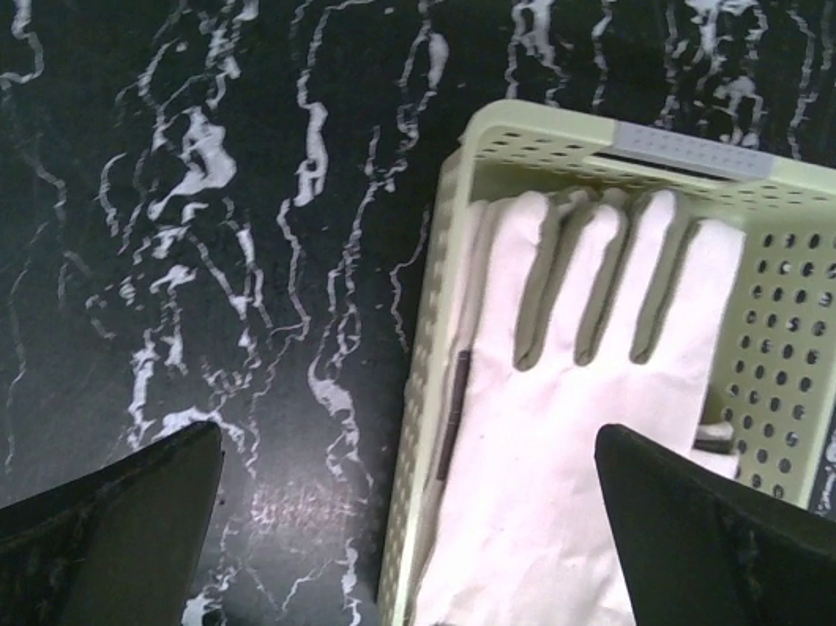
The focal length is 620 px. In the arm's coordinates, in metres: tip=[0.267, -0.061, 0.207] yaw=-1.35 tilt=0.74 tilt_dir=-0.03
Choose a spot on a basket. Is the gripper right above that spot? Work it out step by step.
Basket: pixel (806, 218)
Spot straight below the gripper: (333, 337)
Offset right in the picture ≈ 0.244 m
Offset up in the picture ≈ 0.064 m
Picture right, in the arm's axes = (cos(yaw), sin(yaw)) = (cos(-1.35), sin(-1.35)) = (0.219, -0.976)
Picture up, in the arm's axes = (-sin(yaw), cos(yaw)) = (0.976, 0.219)
Move = offset right × picture right + offset up × picture up = 0.244 × (0.219, -0.976) + 0.064 × (0.976, 0.219) = (0.116, -0.224) m
New position = tip + move = (0.267, -0.061) + (0.116, -0.224) = (0.383, -0.285) m
Distance to move = √(0.116² + (-0.224)²) = 0.252 m
Lined up (within 0.02 m)? 0.252 ≥ 0.02, so no
